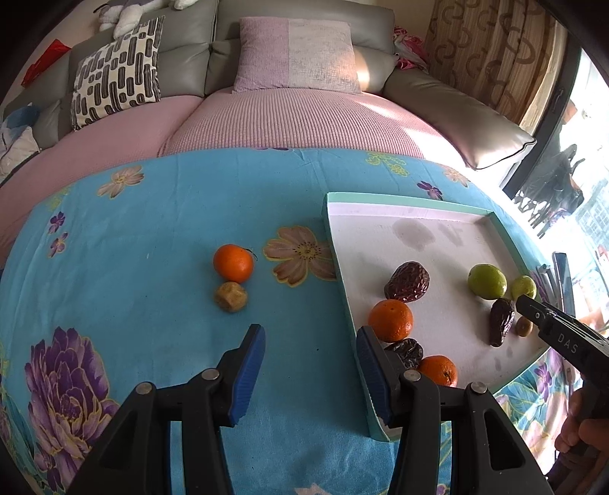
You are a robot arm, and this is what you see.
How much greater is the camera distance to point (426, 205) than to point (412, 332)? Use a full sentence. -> The depth offset of point (426, 205) relative to point (412, 332) is 0.075 meters.
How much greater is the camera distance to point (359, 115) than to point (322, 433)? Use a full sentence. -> The depth offset of point (359, 115) relative to point (322, 433) is 0.307 meters.
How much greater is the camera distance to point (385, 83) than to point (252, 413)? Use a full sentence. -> The depth offset of point (385, 83) relative to point (252, 413) is 0.560 meters.
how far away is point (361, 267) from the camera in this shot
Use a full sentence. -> In camera coordinates, point (361, 267) has a depth of 0.221 meters.
